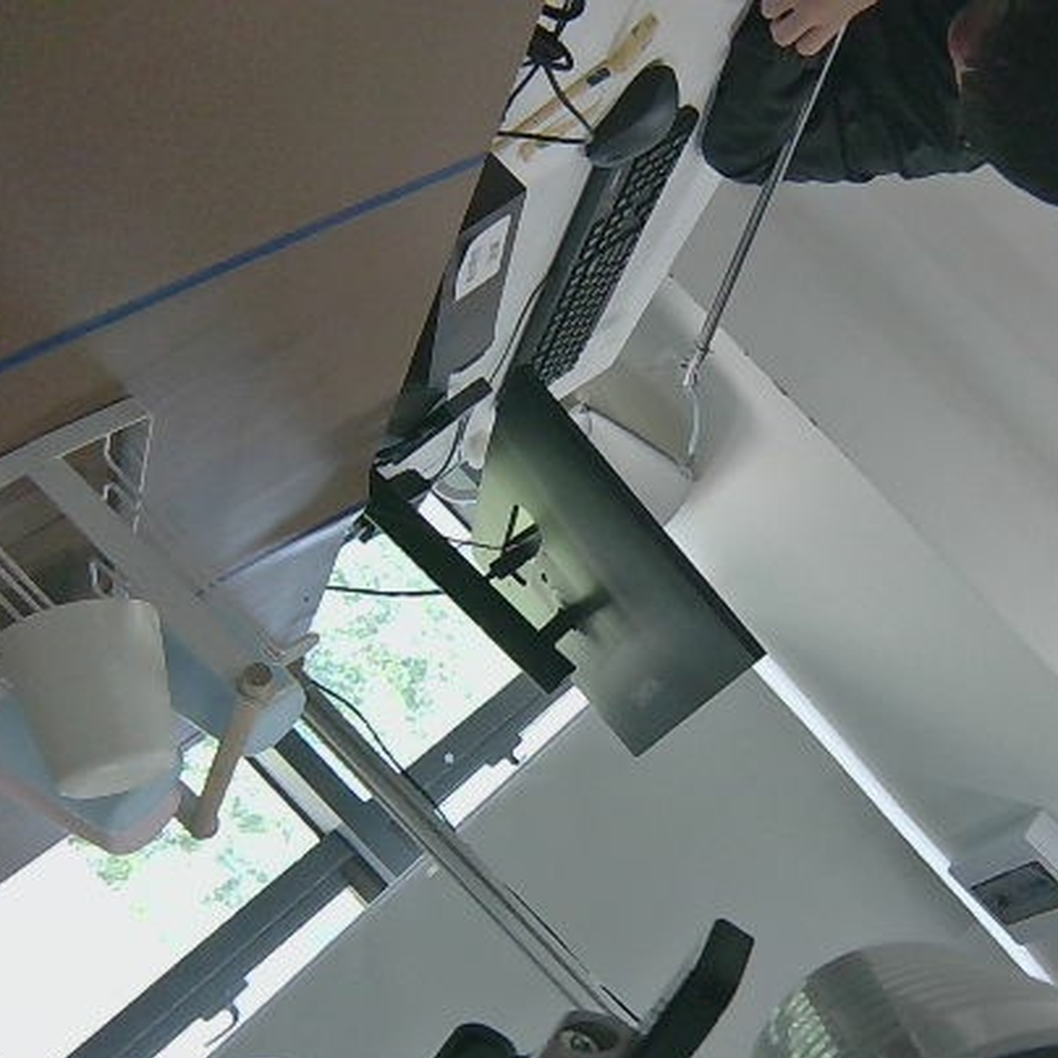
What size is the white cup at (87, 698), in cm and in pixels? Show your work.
Actual size ≈ 9.4 cm
Edges: (73, 602), (102, 793)
Size in pixels = √((102 − 73)² + (793 − 602)²) = 193 px
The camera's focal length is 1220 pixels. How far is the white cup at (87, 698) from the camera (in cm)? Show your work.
Depth = focal length × actual size ÷ size in pixels = 1220 × 9.4 ÷ 193 = 59.4 cm
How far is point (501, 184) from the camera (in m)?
0.914
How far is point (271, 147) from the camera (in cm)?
57.6
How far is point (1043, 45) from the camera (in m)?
1.043
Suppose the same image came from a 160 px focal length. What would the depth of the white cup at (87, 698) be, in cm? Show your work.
Depth = focal length × actual size ÷ size in pixels = 160 × 9.4 ÷ 193 = 7.8 cm
